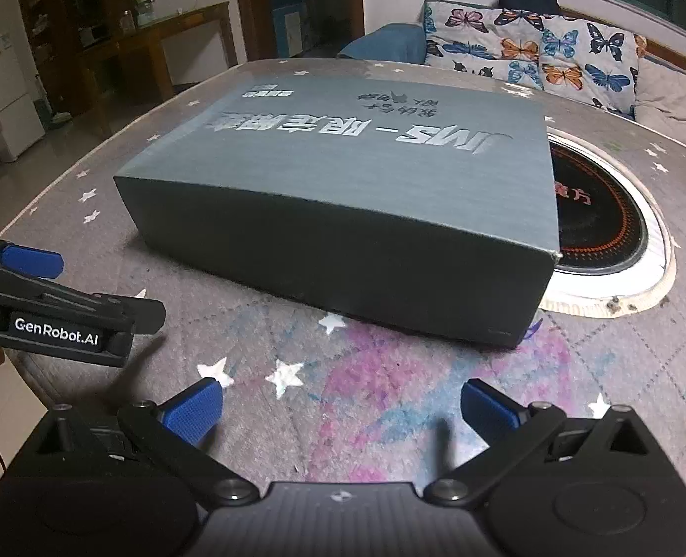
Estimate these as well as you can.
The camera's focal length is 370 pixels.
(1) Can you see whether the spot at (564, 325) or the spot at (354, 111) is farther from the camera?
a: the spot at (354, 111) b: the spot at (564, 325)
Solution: a: the spot at (354, 111)
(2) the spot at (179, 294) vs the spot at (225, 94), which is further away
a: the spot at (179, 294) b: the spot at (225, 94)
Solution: b: the spot at (225, 94)
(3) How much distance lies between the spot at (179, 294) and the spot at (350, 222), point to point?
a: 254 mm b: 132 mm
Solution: b: 132 mm
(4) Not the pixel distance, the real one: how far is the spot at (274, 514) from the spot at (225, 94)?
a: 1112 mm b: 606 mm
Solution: b: 606 mm
